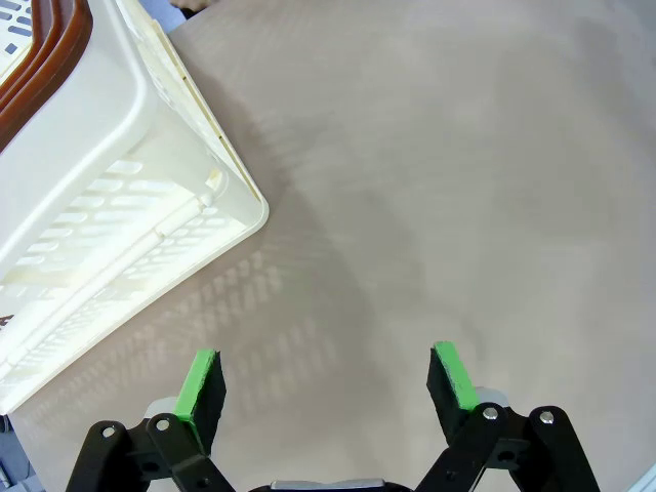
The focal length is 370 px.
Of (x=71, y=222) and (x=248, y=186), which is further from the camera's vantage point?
(x=248, y=186)

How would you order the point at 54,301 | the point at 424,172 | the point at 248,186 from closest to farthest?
the point at 54,301 < the point at 248,186 < the point at 424,172

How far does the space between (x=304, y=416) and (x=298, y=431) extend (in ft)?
0.040

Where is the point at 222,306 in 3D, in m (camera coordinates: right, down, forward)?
(-0.075, 0.040, 0.258)

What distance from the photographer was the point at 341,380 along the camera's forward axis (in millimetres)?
243

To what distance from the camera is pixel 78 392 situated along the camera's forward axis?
0.868 feet

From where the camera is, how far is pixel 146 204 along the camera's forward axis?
152 mm

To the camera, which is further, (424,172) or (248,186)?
(424,172)

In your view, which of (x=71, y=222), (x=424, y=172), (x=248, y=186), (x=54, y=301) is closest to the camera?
(x=71, y=222)

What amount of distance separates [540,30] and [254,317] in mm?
351

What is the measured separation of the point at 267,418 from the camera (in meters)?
0.245

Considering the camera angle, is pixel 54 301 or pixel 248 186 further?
pixel 248 186

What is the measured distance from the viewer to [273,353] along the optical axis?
0.822 feet

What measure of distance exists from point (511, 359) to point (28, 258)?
29.0cm

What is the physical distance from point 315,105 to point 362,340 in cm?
17.7

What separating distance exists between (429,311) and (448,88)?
17.0 centimetres

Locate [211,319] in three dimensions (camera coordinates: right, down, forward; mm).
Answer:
(-84, 49, 258)

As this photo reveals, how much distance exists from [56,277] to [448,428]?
0.188 m

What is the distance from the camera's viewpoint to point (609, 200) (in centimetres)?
23.5

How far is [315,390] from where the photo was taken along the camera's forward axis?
0.801ft

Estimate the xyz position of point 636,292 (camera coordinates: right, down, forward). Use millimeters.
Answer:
(247, 33, 224)

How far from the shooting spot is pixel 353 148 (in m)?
0.263

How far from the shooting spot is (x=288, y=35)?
282 mm
